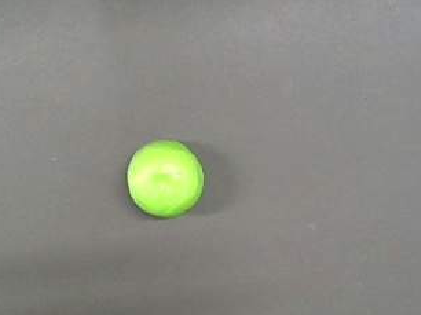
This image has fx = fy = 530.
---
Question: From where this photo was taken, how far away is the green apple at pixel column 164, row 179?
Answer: 51.9 cm

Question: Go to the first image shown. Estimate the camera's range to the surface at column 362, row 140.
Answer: 57.1 cm

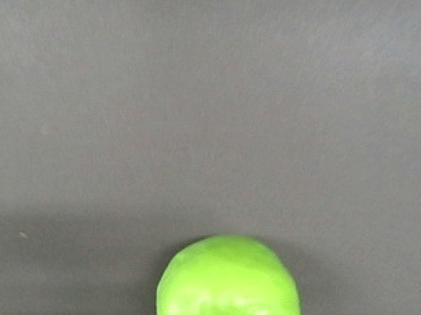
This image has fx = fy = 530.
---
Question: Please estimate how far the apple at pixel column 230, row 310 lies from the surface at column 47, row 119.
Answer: 14.9 cm

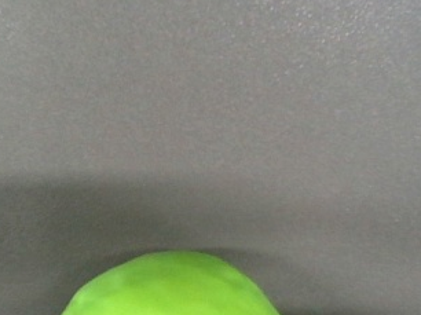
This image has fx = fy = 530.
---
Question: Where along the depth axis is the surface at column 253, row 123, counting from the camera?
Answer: 16.9 cm

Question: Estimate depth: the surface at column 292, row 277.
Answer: 17.5 cm

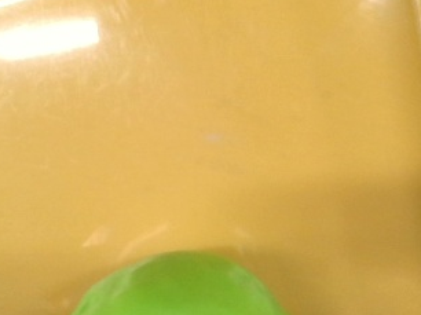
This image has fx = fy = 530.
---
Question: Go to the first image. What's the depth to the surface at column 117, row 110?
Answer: 57.2 cm

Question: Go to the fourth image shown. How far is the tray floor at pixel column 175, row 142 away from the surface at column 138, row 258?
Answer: 4.2 cm

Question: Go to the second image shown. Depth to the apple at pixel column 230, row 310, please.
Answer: 25.1 cm

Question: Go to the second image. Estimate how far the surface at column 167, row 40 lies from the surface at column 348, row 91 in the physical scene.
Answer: 10.5 cm

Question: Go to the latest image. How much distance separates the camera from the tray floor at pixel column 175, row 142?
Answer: 18.2 cm

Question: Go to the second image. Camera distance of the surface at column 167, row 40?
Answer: 29.9 cm

